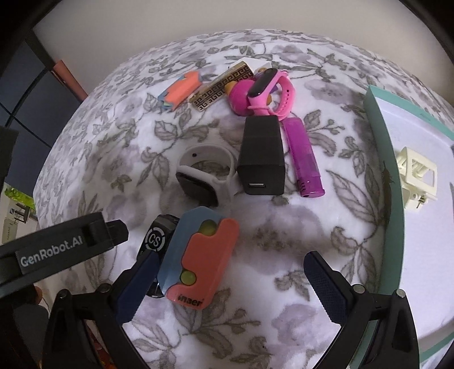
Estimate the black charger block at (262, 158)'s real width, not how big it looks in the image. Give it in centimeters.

Approx. 2.8 centimeters.

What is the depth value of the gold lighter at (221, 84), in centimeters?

Approx. 16.4 centimeters.

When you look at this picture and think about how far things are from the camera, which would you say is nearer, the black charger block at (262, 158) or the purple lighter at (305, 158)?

The black charger block.

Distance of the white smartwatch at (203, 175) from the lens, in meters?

Approx. 0.119 meters.

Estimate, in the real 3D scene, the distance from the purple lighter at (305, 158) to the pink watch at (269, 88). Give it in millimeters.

Approx. 69 millimeters.

